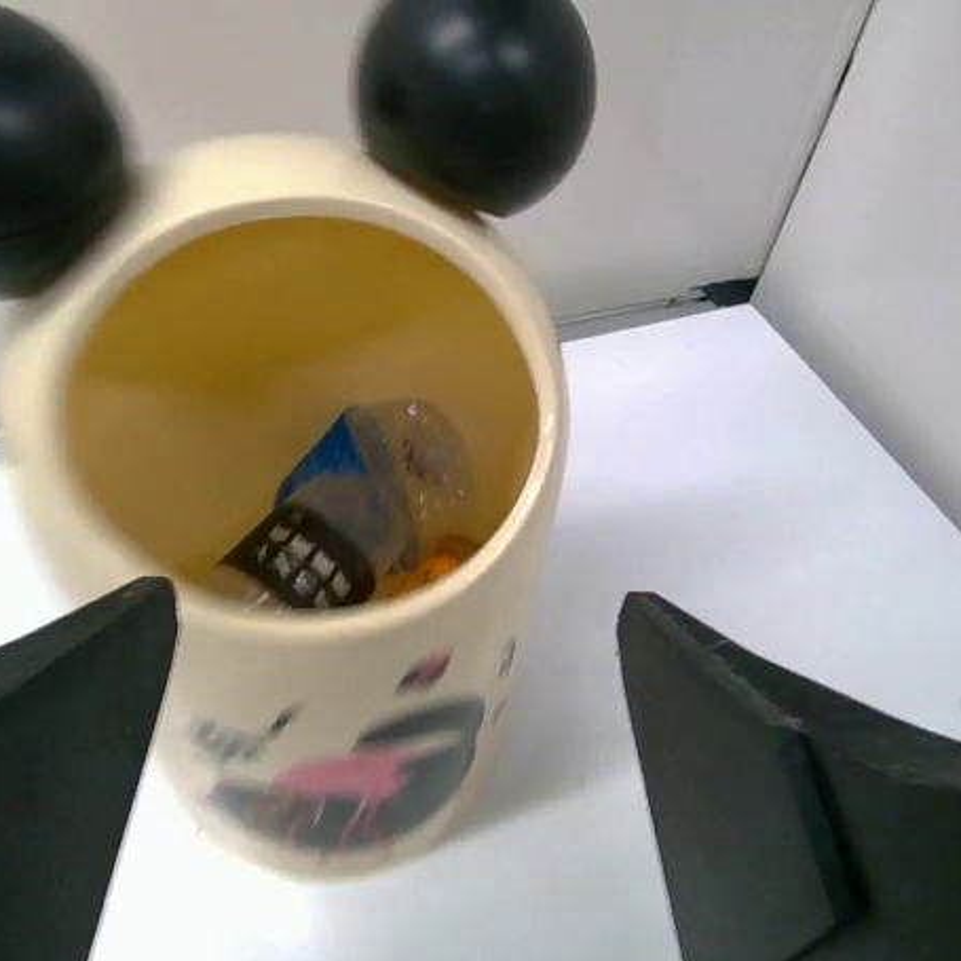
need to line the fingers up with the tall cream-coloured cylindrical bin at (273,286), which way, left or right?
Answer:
Left, judging by the image.
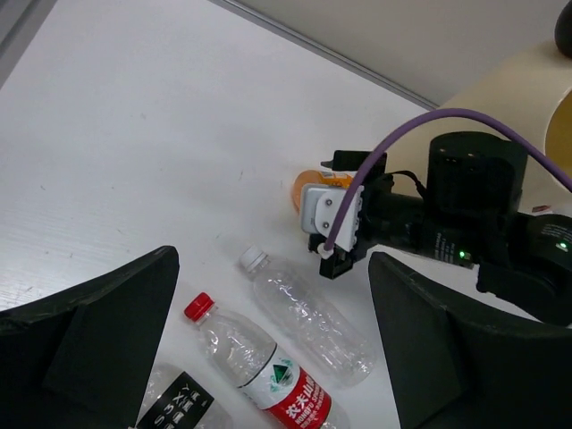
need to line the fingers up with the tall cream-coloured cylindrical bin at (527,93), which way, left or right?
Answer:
Right, judging by the image.
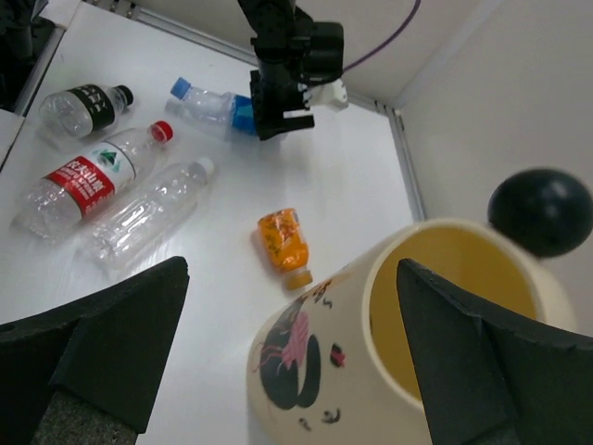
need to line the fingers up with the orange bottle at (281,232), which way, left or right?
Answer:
Left, judging by the image.
